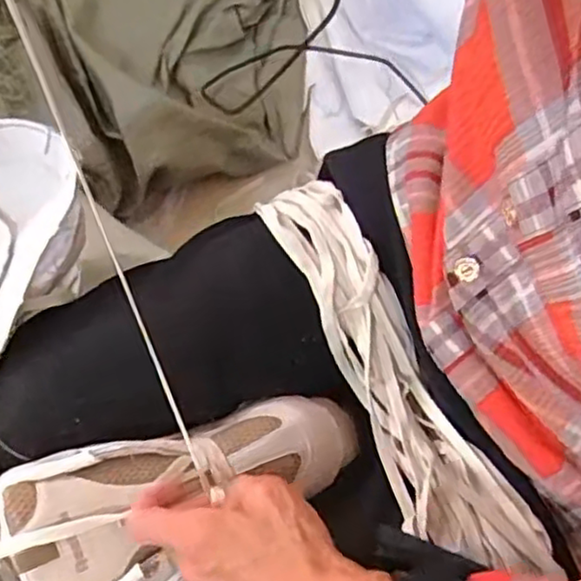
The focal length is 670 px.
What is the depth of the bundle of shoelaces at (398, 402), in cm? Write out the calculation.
Opposite edges: (272, 197), (498, 567)
True size ≈ 28.4 cm
Size in the image = √((498 − 272)² + (567 − 197)²) = 434 px
Depth = focal length × true size ÷ size in the image = 670 × 28.4 ÷ 434 = 43.8 cm
